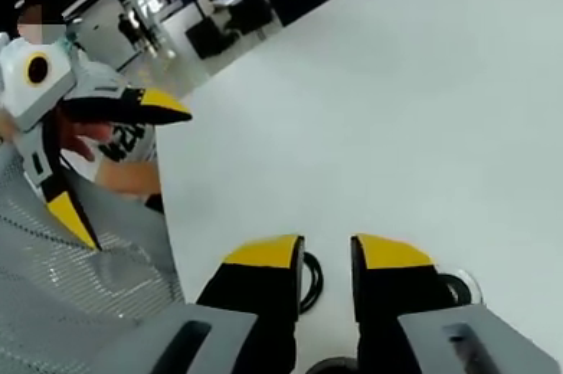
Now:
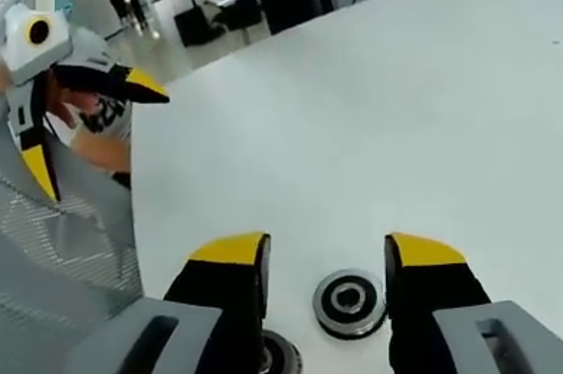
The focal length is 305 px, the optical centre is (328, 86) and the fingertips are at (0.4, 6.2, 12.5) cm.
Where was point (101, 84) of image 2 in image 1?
[115, 111]
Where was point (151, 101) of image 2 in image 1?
[173, 120]
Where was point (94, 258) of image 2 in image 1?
[140, 287]
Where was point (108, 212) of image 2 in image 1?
[146, 240]
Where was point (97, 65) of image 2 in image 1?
[106, 92]
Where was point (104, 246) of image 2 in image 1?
[149, 273]
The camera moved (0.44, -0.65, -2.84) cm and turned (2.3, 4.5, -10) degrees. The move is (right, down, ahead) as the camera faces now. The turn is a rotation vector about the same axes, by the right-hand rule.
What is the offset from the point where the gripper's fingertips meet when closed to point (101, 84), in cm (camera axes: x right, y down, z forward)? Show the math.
Match in image 1: (115, 111)
Lens distortion: too large to triangulate
Depth by eye ~ 23.4 cm
Right of the camera ~ -21.8 cm
Down from the camera ~ -0.2 cm
Offset = (right, down, depth) - fingertips = (-21.8, -0.2, 23.4) - (0.4, 6.2, 12.5) = (-22.2, -6.4, 10.9) cm
Would the fingertips close on that exact spot? no
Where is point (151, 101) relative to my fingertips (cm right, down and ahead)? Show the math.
Match in image 1: (173, 120)
Lens distortion: too large to triangulate
Depth by eye ~ 25.2 cm
Right of the camera ~ -16.6 cm
Down from the camera ~ 1.4 cm
Offset = (right, down, depth) - fingertips = (-16.6, 1.4, 25.2) - (0.4, 6.2, 12.5) = (-17.0, -4.8, 12.7) cm
Would the fingertips close on that exact spot? no
